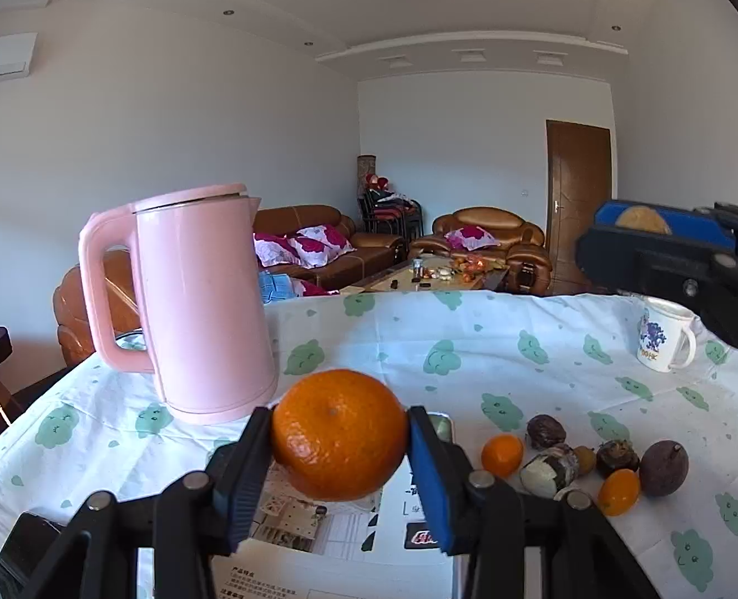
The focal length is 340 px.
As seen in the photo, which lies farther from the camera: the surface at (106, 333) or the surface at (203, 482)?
the surface at (106, 333)
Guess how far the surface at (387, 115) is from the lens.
430.1 centimetres
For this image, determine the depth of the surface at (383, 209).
409.0 centimetres
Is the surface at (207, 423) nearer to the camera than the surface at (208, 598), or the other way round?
the surface at (208, 598)
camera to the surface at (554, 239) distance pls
385.8 centimetres
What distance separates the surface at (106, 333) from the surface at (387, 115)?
486.9 centimetres
